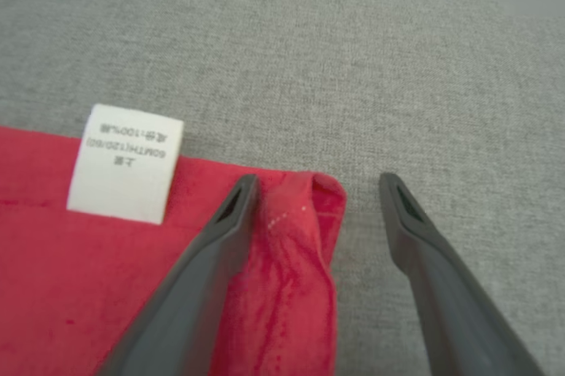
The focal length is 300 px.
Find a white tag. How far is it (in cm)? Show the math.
Location: (131, 142)
Opposite edges: (113, 216), (138, 110)
Apparent span = √((138 − 113)² + (216 − 110)²) = 109 px
Actual span ≈ 3.2 cm
Distance from the camera = focal length × actual span ÷ apparent span = 300 × 3.2 ÷ 109 = 8.8 cm
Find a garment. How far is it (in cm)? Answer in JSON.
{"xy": [38, 274], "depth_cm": 8.3}
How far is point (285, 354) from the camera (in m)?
0.079
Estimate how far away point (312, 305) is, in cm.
8.4
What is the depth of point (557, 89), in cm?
14.4
